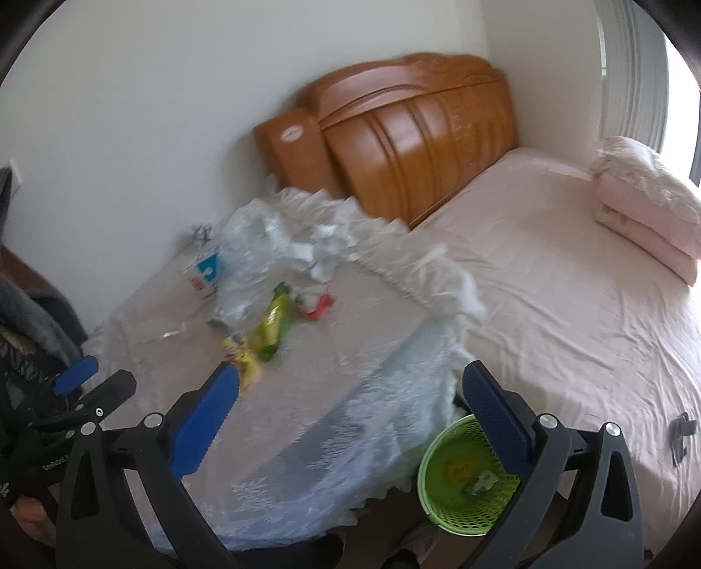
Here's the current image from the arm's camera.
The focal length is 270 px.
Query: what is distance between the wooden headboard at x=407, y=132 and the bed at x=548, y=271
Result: roughly 63 cm
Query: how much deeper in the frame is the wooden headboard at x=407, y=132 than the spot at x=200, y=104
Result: roughly 27 cm
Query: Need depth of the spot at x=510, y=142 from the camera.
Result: roughly 119 cm
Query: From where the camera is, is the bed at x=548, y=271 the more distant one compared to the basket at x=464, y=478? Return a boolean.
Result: true
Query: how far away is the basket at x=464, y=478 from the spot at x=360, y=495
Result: roughly 27 cm
